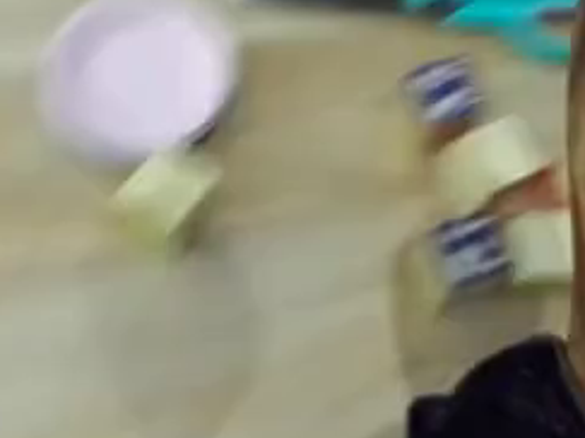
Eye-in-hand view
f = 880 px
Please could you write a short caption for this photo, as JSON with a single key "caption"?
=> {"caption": "A blurry view of small blocks and a pale pink round dish on a light tabletop"}
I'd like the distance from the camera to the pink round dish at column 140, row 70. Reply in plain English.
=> Roughly 42.4 centimetres.
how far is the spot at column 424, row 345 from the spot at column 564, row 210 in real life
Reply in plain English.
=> 8.9 centimetres
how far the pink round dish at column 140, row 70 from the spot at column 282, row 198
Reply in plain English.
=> roughly 8.8 centimetres
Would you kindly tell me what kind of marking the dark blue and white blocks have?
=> They have bold blue and white bands that look like stripes.
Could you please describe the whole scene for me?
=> This is a blurry view of a light, wood-toned surface with a pale pink round dish and a pale yellow block near it. On the other side is a cluster of small blocks, some cream and some patterned in blue and white, with a teal object at the top edge. A black shape and a brownish strip are partly visible along the right side.
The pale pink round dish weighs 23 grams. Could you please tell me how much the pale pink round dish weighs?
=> The pale pink round dish weighs 23 grams.
